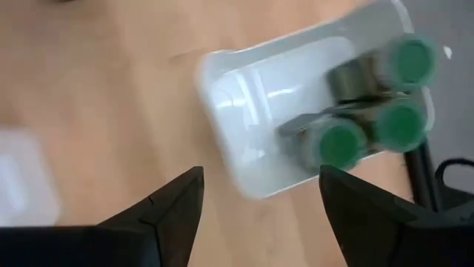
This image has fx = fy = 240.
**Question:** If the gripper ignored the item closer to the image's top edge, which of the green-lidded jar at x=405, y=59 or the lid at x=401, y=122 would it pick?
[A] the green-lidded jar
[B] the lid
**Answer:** [B]

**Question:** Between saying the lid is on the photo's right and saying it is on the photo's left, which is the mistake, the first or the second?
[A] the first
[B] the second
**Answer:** [B]

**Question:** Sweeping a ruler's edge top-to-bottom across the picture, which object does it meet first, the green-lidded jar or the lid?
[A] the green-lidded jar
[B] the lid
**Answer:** [A]

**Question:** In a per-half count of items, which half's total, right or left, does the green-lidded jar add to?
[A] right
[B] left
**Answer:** [A]

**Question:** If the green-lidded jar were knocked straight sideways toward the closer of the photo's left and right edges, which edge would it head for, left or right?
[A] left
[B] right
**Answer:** [B]

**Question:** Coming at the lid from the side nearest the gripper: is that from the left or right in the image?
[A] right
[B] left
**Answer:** [B]

